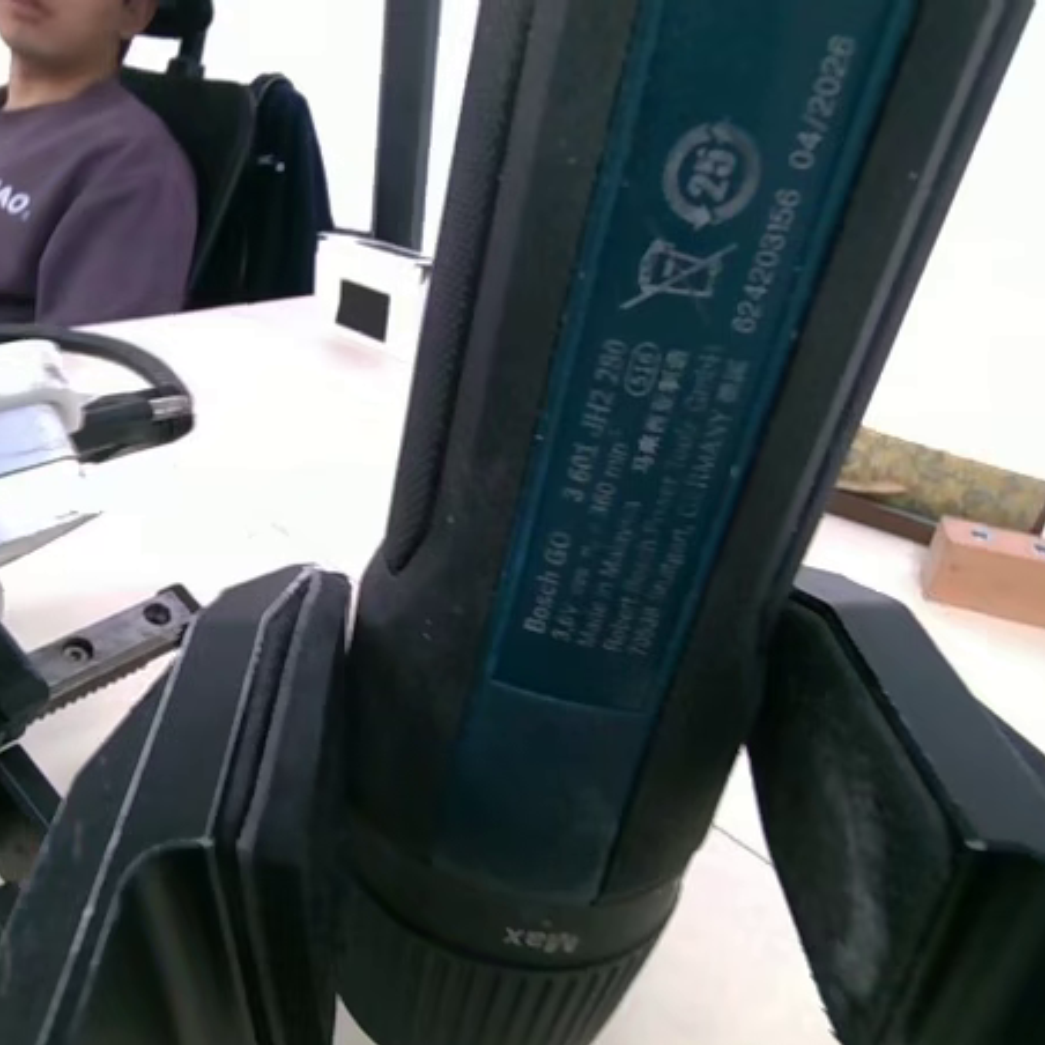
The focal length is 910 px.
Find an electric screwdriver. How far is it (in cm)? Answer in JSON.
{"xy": [701, 195], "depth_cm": 5.9}
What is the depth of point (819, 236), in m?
0.059
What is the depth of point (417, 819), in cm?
8.1
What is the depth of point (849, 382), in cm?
6.3
